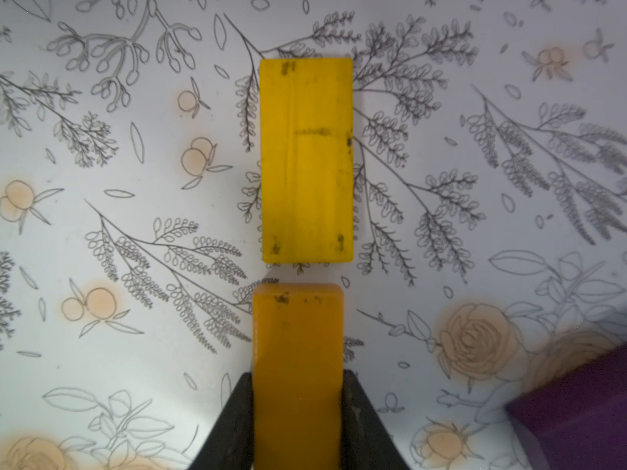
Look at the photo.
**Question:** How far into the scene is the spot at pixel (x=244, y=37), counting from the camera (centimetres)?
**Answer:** 9.6 cm

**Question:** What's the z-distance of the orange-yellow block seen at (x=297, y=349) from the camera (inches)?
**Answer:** 3.2 in

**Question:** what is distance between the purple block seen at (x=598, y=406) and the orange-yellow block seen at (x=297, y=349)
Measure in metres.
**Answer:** 0.099 m

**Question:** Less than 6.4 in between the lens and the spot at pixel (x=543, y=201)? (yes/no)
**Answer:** yes

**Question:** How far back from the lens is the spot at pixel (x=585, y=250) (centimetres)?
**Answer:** 10.6 cm

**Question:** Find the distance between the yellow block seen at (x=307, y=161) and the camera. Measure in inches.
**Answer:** 3.3 in

